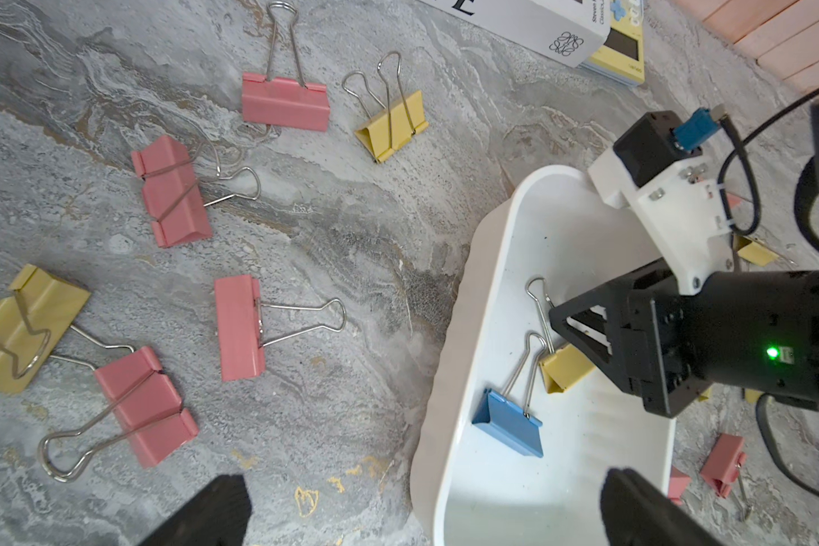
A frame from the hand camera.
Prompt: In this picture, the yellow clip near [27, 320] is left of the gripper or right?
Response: Left

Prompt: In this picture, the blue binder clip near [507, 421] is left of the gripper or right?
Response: Right

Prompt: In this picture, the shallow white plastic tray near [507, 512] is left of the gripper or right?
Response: Right

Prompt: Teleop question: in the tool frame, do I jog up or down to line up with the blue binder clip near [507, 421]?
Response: Down

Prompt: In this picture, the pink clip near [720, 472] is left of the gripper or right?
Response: Right

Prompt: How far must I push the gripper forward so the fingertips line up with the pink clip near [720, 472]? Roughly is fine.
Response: 16cm

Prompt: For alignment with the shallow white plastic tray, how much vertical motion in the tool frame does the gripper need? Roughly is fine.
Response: Down 17cm

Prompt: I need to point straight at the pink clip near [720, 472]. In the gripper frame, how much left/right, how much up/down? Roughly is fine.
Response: Right 27cm; down 22cm

